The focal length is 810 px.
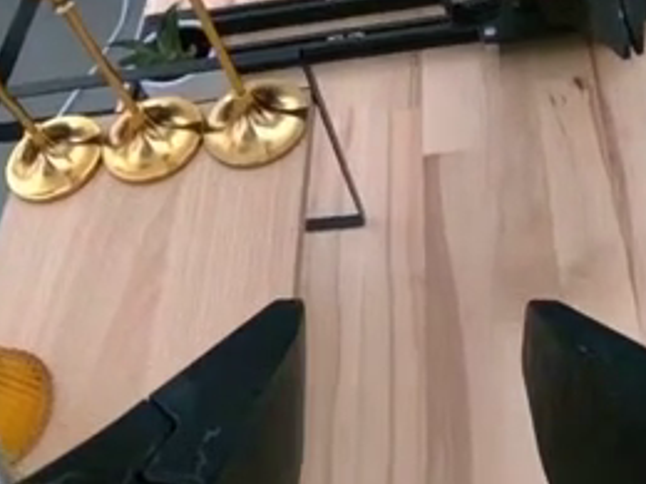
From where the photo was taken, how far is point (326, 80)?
712 millimetres

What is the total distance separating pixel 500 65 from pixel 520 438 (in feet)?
1.055

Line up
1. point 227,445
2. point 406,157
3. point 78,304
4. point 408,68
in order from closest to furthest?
point 227,445, point 78,304, point 406,157, point 408,68

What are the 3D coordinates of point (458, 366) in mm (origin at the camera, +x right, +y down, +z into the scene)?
(90, 82, 535)

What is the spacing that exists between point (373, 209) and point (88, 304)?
9.73 inches

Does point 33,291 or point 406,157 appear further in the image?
point 406,157

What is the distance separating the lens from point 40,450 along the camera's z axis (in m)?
0.411

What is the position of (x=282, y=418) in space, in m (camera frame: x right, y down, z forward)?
(-0.004, 0.019, 0.088)

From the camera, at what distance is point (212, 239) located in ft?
1.498

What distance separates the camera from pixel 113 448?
0.222 feet

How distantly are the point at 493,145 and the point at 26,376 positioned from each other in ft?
1.250

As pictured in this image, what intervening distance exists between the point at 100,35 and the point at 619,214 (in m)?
1.907

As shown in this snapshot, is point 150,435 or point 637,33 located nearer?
point 150,435

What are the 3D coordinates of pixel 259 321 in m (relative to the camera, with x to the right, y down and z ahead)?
(-0.007, 0.009, 0.097)

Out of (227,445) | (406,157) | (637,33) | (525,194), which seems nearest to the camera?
(227,445)

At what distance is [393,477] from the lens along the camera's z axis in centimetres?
50.7

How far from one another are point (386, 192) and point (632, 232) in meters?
0.185

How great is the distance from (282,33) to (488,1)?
0.310 metres

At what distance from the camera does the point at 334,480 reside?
1.692 feet

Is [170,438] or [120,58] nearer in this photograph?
[170,438]

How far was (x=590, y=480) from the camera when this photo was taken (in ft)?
0.278

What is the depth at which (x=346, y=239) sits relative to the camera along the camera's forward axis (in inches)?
24.14

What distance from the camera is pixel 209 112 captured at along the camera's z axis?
19.94 inches
